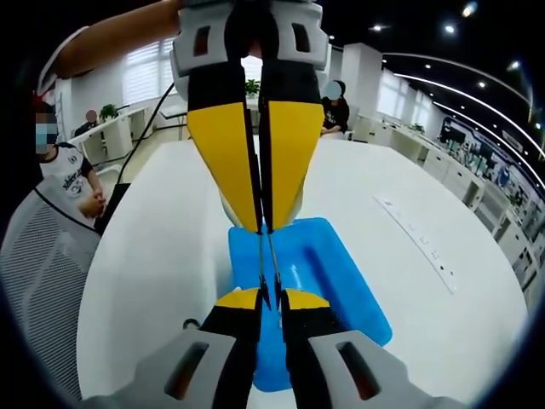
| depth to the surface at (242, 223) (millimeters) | 63 |
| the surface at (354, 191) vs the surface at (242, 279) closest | surface at (242, 279) |
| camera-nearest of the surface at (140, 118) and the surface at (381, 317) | surface at (381, 317) |
